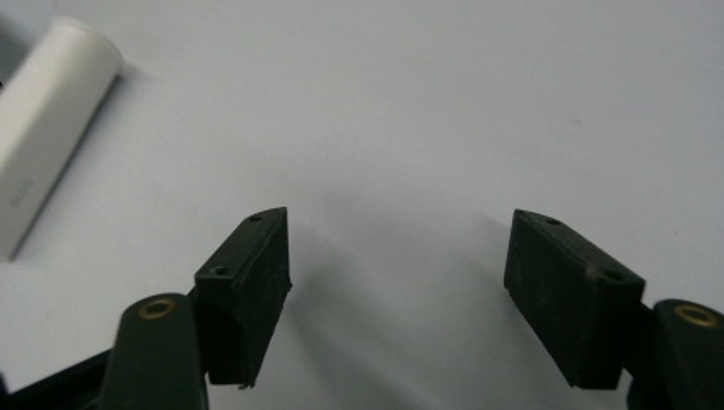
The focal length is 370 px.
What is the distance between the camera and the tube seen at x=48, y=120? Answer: 12.6 centimetres
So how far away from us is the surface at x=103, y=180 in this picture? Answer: 13.4 centimetres
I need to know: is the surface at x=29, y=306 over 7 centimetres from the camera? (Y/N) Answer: Y
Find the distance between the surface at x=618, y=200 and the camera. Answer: 12.2 centimetres
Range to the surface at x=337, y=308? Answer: 10.9 centimetres
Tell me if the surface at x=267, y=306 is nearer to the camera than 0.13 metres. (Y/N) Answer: Y
